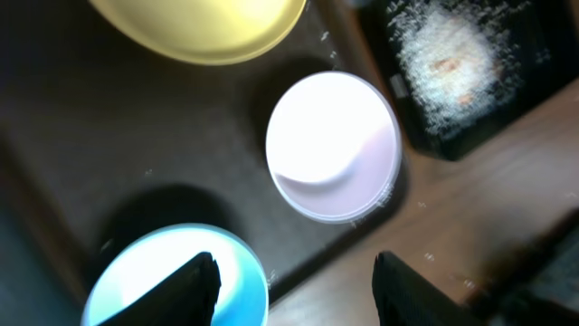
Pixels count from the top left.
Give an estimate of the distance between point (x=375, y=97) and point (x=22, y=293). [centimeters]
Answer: Around 28.5 cm
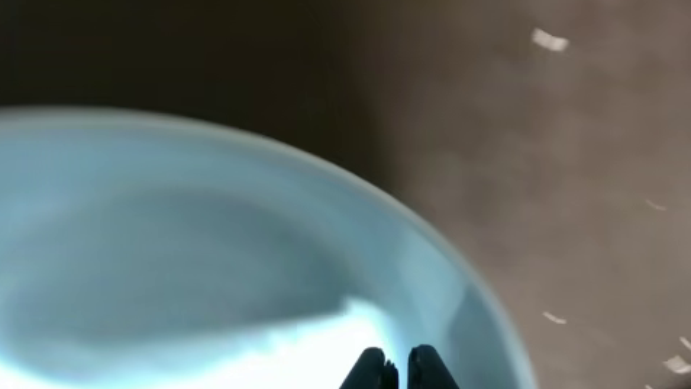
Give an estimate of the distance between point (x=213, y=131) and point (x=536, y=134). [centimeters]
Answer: Around 7.5 cm
